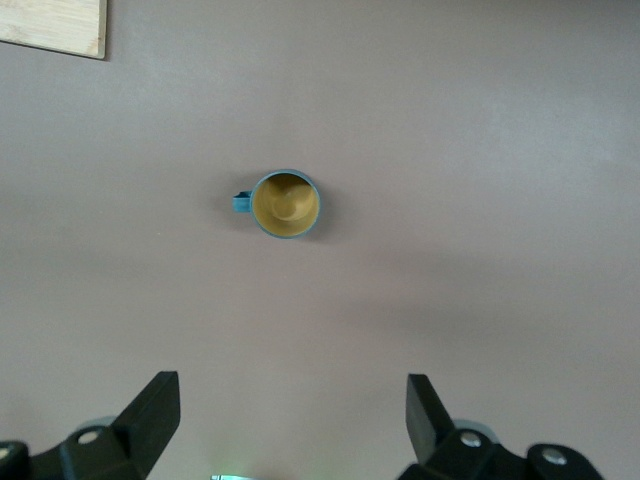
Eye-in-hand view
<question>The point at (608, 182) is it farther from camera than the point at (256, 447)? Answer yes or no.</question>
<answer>No.</answer>
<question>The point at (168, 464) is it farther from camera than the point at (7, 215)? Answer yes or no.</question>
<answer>Yes.</answer>
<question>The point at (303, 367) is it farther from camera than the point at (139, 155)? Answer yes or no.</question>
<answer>Yes.</answer>
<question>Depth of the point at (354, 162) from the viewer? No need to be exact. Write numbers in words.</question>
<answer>Five hundred forty-two millimetres.</answer>
